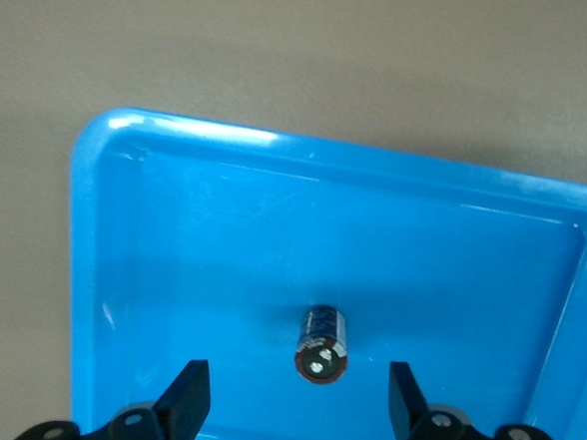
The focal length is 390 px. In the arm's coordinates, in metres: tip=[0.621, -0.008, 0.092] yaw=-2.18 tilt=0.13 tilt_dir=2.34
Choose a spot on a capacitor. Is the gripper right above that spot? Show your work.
Capacitor: at (321, 344)
Spot straight below the gripper: (306, 333)
Offset right in the picture ~ 0.008 m
Offset up in the picture ~ -0.003 m
Picture right, in the arm's axes = (cos(yaw), sin(yaw)) = (cos(-2.18), sin(-2.18)) = (-0.572, -0.820)
Picture up, in the arm's axes = (-sin(yaw), cos(yaw)) = (0.820, -0.572)
Move = offset right * picture right + offset up * picture up = 0.008 * (-0.572, -0.820) + (-0.003) * (0.820, -0.572) = (-0.007, -0.005) m
Target = tip + move = (0.621, -0.008) + (-0.007, -0.005) = (0.614, -0.013) m
Distance to move = sqrt((-0.007)**2 + (-0.005)**2) = 0.009 m
Lined up (within 0.02 m)? 0.009 < 0.02, so yes
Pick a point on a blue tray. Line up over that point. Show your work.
Blue tray: at (201, 240)
Spot straight below the gripper: (306, 333)
Offset right in the picture ~ -0.069 m
Offset up in the picture ~ 0.047 m
Picture right, in the arm's axes = (cos(yaw), sin(yaw)) = (cos(-2.18), sin(-2.18)) = (-0.572, -0.820)
Picture up, in the arm's axes = (-sin(yaw), cos(yaw)) = (0.820, -0.572)
Move = offset right * picture right + offset up * picture up = -0.069 * (-0.572, -0.820) + 0.047 * (0.820, -0.572) = (0.078, 0.030) m
Target = tip + move = (0.621, -0.008) + (0.078, 0.030) = (0.699, 0.022) m
Distance to move = sqrt(0.078**2 + 0.030**2) = 0.084 m
Already lined up (within 0.02 m)? 0.084 >= 0.02, so no
